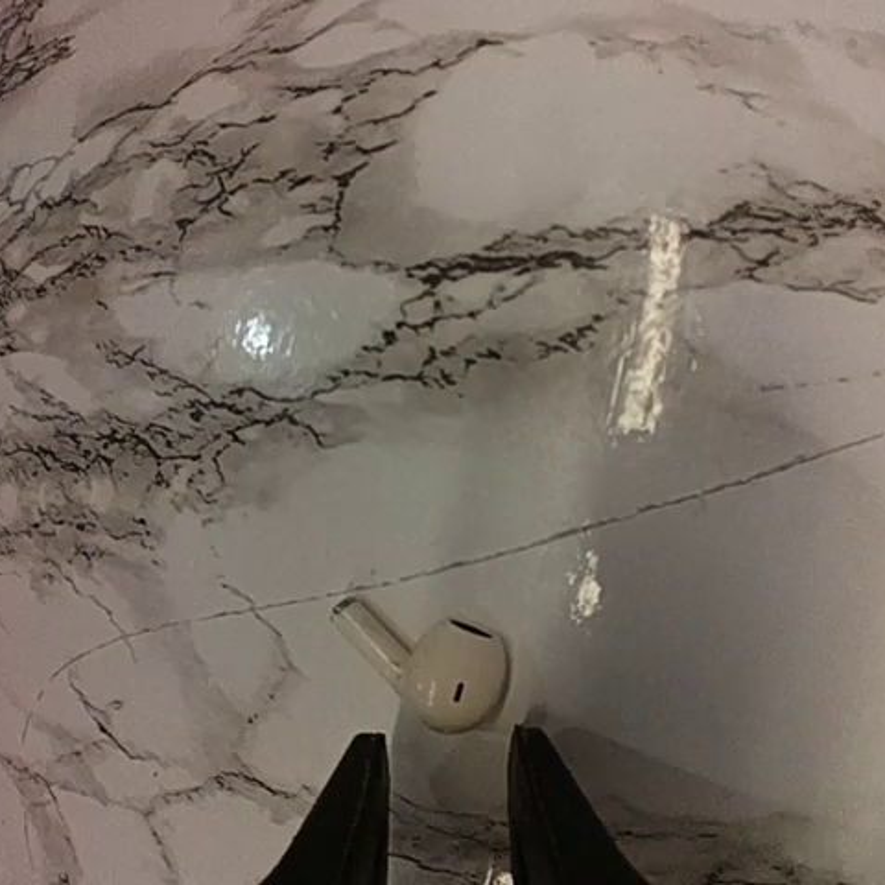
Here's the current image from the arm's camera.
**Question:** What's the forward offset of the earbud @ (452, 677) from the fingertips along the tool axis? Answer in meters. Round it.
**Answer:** 0.01

